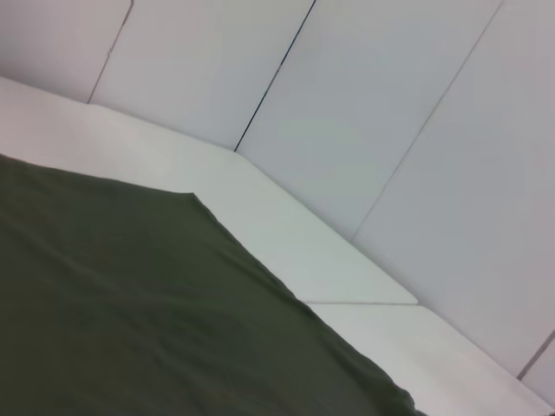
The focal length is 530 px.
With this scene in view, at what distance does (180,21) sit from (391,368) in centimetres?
73.9

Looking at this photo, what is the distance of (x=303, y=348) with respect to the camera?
0.544 m

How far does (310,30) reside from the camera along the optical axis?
1.187 metres

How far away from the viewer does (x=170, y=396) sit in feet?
1.241

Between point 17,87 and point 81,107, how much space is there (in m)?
0.112

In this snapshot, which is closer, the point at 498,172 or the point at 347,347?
the point at 347,347

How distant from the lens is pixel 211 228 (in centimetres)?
71.2

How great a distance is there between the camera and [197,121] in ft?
3.788

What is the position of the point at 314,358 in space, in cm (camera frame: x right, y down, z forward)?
(4.4, 15.0, 53.9)

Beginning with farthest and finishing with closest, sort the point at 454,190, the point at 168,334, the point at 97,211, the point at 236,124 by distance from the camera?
the point at 236,124, the point at 454,190, the point at 97,211, the point at 168,334

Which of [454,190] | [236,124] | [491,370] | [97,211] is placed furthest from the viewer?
[236,124]

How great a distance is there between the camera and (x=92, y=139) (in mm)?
794

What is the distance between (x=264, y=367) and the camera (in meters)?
0.475

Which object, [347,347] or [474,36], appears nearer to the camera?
[347,347]

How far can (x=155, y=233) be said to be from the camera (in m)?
0.608

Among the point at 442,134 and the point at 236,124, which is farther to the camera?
the point at 236,124

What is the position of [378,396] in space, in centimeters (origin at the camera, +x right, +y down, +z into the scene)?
(10.7, 18.5, 53.3)

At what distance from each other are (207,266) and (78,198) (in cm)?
16.0

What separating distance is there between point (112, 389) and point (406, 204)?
762mm

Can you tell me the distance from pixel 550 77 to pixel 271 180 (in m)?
0.581

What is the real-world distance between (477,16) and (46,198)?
81.7 cm

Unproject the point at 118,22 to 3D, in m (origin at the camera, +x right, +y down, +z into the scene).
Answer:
(-0.268, -0.331, 0.934)

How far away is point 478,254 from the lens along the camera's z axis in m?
0.918
